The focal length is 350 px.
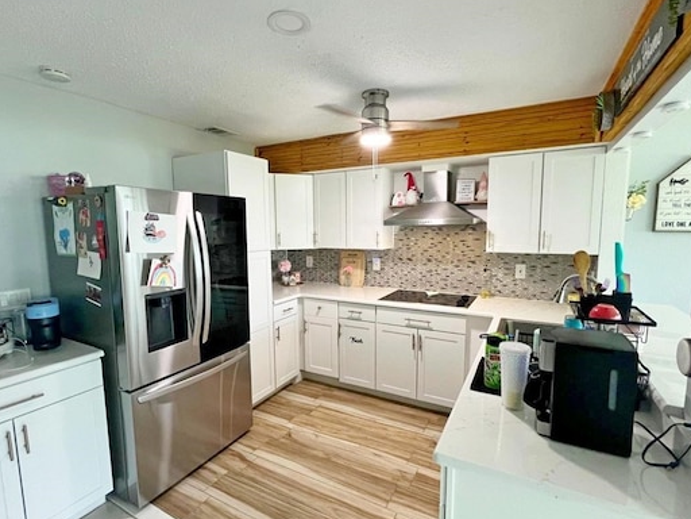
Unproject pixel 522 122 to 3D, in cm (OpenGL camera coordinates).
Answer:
(131, 101, -263)

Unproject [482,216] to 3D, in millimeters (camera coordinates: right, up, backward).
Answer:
(1154, 353, -2984)

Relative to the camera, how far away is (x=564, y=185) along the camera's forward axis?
2.52 metres

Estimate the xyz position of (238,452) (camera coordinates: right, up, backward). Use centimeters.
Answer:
(-73, -130, -234)

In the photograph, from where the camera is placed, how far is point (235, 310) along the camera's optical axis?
7.93ft

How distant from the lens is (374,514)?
1.83m

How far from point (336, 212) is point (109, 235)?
1987mm

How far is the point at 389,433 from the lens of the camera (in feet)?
8.38

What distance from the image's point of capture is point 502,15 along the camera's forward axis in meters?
1.47

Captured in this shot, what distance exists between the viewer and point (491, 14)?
1.46m

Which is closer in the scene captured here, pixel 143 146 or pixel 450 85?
pixel 450 85

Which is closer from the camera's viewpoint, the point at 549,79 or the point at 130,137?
the point at 549,79

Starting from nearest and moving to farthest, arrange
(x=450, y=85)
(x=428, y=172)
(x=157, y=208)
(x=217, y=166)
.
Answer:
(x=157, y=208), (x=450, y=85), (x=217, y=166), (x=428, y=172)

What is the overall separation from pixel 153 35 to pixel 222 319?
1.57 meters

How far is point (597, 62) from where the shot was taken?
189cm

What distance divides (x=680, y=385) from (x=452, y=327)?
146cm

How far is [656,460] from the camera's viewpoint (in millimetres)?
931

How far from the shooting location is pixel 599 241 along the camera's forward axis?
97.1 inches

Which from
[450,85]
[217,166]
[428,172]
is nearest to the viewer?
[450,85]

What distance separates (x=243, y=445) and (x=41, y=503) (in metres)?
1.09

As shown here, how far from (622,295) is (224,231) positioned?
7.04 feet

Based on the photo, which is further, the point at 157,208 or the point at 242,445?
the point at 242,445

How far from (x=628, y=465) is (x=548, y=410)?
21 centimetres
